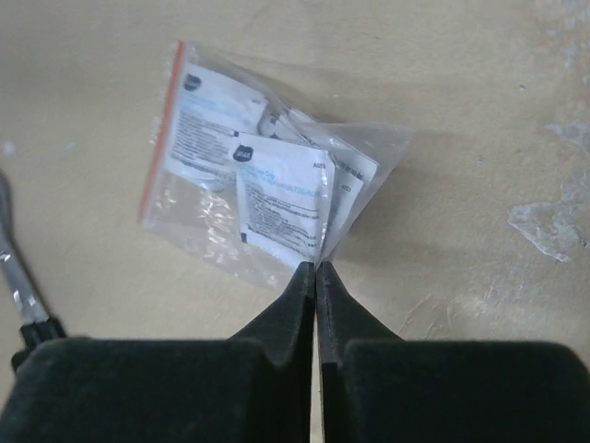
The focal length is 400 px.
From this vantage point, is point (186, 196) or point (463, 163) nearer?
point (463, 163)

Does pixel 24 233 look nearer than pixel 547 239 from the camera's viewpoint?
No

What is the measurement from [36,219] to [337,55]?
18.5 centimetres

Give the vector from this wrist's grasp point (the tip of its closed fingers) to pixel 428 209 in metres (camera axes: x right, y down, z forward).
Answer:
(0.051, -0.023, 0.024)

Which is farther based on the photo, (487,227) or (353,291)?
(353,291)

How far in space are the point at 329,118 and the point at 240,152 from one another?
1.79 inches

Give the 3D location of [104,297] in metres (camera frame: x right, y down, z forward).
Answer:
(-0.106, 0.043, 0.230)

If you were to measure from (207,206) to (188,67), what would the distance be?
0.064 meters

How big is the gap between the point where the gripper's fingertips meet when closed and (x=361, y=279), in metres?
0.047

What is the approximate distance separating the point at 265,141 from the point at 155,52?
0.275 feet

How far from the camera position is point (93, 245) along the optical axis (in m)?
0.223

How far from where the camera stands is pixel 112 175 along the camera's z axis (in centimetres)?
21.0

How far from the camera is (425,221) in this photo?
0.175 metres

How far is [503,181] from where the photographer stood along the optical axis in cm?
16.3

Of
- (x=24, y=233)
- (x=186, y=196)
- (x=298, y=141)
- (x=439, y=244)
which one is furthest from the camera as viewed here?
(x=24, y=233)

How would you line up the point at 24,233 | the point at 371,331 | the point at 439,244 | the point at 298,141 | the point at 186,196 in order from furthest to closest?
the point at 24,233 → the point at 186,196 → the point at 439,244 → the point at 298,141 → the point at 371,331

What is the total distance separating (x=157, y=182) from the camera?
0.671 feet

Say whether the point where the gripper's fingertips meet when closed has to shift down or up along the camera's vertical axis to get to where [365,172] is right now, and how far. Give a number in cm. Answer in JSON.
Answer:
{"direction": "up", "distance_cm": 3.4}

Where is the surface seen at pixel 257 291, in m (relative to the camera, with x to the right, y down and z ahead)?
(-0.019, 0.035, 0.204)

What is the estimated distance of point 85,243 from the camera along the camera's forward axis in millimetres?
224

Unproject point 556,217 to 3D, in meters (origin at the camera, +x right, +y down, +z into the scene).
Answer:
(0.110, -0.002, 0.161)

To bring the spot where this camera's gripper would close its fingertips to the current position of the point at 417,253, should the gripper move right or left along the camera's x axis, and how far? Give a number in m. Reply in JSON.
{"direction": "right", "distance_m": 0.048}

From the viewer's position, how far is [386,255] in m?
0.183

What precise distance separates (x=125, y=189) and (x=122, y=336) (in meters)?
0.086

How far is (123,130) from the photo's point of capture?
0.202 meters

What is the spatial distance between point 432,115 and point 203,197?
0.113 m

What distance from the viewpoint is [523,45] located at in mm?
150
